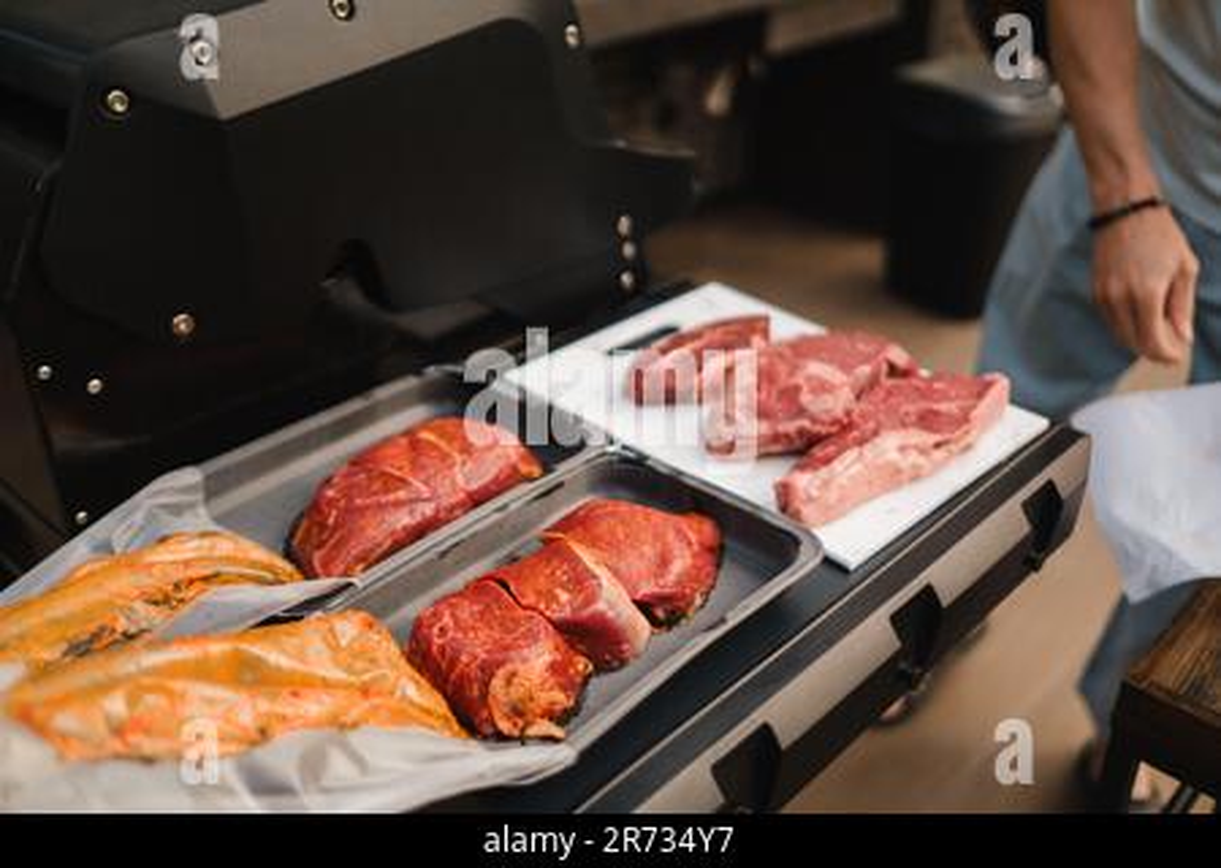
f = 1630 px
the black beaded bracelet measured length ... 0.06 meters
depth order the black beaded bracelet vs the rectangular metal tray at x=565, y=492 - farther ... the black beaded bracelet
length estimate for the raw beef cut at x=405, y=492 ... 0.18 meters
